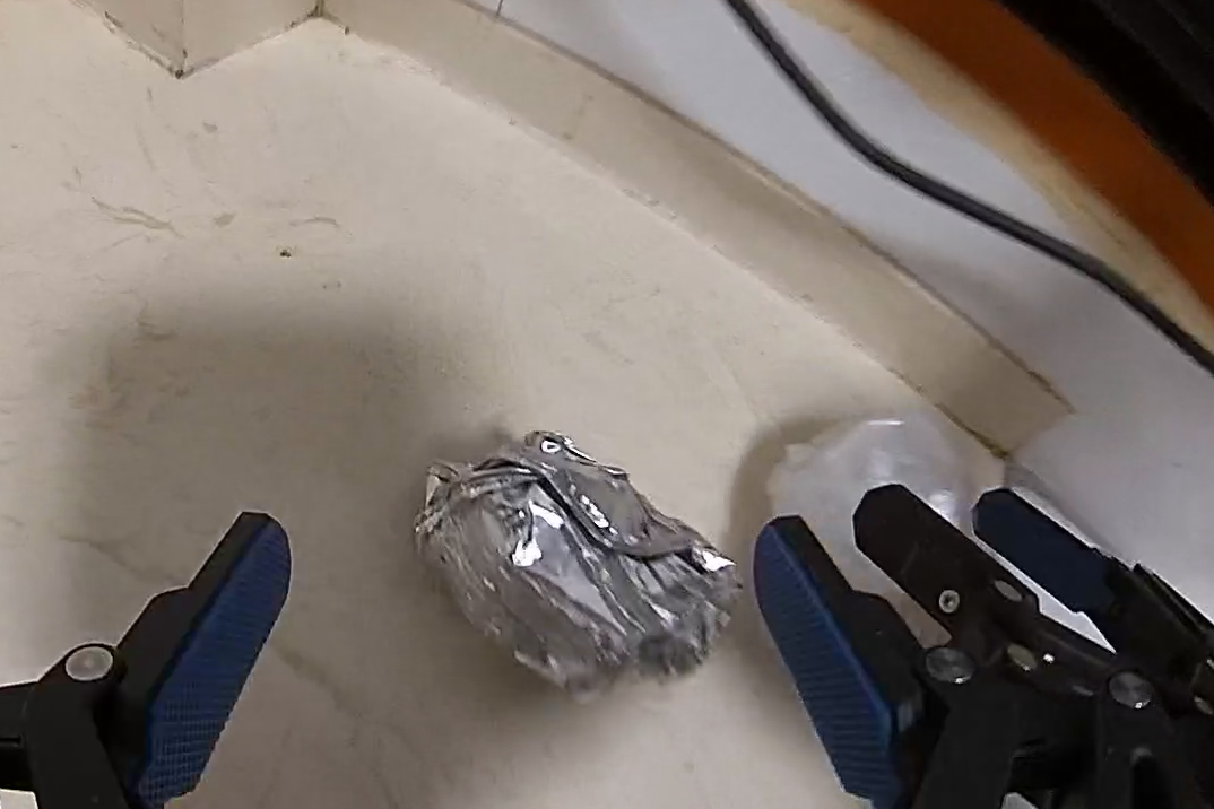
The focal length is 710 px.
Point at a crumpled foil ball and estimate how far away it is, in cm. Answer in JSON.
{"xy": [573, 562], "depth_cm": 14.1}
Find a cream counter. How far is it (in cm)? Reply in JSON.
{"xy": [93, 319], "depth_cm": 18.8}
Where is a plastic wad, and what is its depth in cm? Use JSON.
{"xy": [873, 460], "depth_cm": 17.4}
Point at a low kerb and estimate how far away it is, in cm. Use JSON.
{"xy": [183, 14], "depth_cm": 25.5}
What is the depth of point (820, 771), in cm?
15.9
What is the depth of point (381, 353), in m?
0.209
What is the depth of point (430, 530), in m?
0.157
